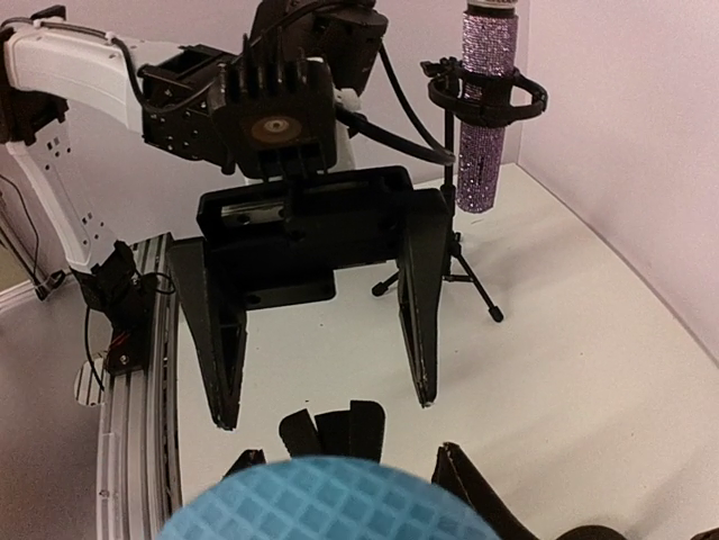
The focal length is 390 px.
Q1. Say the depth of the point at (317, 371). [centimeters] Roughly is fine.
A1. Somewhere near 47 centimeters.

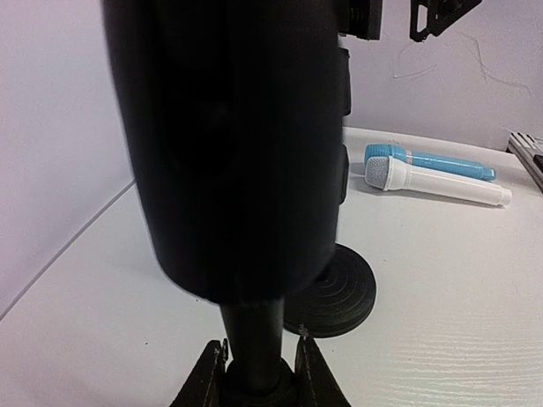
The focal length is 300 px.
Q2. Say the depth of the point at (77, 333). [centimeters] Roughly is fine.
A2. Somewhere near 24 centimeters.

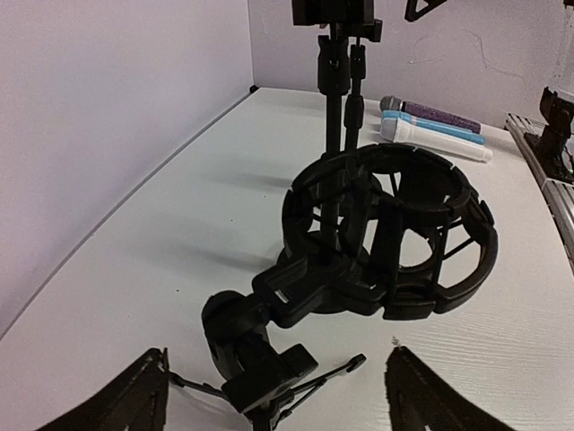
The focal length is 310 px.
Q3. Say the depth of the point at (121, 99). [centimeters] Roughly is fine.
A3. Somewhere near 44 centimeters.

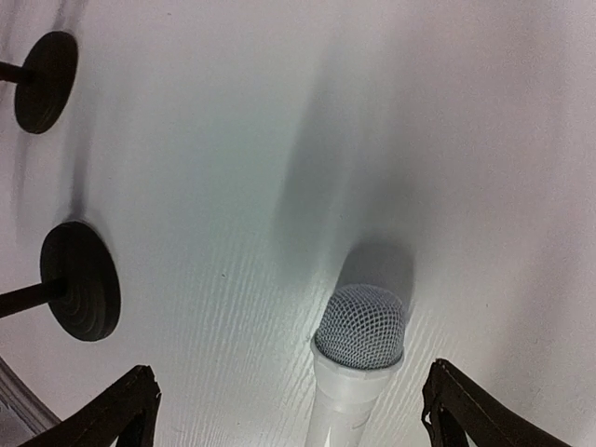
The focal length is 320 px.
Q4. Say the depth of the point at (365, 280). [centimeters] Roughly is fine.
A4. Somewhere near 18 centimeters.

